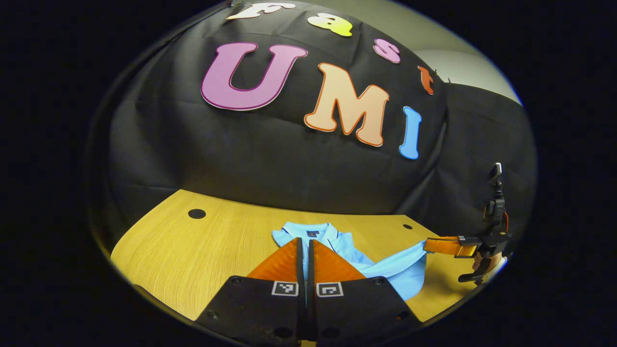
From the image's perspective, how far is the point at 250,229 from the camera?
37.3 cm

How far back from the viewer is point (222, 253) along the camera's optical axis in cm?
24.2

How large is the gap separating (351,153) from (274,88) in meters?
0.380

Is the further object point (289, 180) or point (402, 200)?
point (402, 200)

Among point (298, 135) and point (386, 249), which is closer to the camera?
point (386, 249)

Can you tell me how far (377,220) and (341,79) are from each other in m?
0.675

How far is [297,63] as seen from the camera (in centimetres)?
40.1

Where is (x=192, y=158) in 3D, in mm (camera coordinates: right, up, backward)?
(-409, 69, -429)

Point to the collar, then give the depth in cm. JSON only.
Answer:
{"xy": [308, 233], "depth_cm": 41.6}

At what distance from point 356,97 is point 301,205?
521mm

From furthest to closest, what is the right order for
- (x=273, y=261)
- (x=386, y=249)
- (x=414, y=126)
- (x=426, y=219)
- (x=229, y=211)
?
(x=426, y=219) > (x=414, y=126) > (x=229, y=211) > (x=386, y=249) > (x=273, y=261)

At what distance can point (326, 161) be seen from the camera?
549mm

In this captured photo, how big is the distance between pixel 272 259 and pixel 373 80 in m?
0.741

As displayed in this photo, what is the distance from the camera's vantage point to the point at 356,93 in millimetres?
496

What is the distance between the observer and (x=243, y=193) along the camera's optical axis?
520 millimetres

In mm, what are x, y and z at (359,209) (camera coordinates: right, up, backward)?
(235, -176, -666)

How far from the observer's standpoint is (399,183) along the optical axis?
685 millimetres

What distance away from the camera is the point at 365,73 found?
0.483 meters
